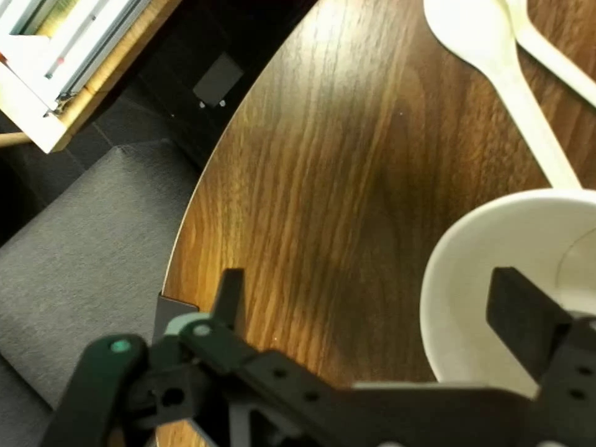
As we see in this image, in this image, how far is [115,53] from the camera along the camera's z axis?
46.4cm

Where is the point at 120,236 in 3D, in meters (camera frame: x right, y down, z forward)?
(-0.368, 0.027, 0.933)

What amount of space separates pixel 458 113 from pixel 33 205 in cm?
133.7

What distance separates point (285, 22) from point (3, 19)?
27.07 inches

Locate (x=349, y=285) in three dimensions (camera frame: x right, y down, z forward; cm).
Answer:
(3.0, 3.6, 26.5)

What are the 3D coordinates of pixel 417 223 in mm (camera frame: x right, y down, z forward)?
(64, 0, 247)

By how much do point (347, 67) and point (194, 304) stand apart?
6.62 inches

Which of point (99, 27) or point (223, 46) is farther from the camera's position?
point (223, 46)

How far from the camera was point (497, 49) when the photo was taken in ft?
0.694

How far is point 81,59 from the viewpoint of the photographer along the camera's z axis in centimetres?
44.1

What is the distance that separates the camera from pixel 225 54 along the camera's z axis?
1.063 m

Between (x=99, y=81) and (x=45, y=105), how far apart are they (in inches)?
2.36

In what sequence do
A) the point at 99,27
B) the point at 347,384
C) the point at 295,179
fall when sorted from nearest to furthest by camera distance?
1. the point at 295,179
2. the point at 347,384
3. the point at 99,27

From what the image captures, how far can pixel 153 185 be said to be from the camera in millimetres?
930

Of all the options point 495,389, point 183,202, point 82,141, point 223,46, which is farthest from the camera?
point 82,141

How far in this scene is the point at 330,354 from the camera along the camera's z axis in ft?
0.925

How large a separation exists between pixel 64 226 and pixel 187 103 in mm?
406

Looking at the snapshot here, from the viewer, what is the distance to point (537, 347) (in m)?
0.132

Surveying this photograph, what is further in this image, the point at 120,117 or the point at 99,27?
the point at 120,117

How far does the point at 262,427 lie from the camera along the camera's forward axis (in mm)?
100

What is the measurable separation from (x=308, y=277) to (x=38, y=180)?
1.227 meters

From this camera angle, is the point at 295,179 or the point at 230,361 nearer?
the point at 230,361

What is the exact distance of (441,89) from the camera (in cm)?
22.4
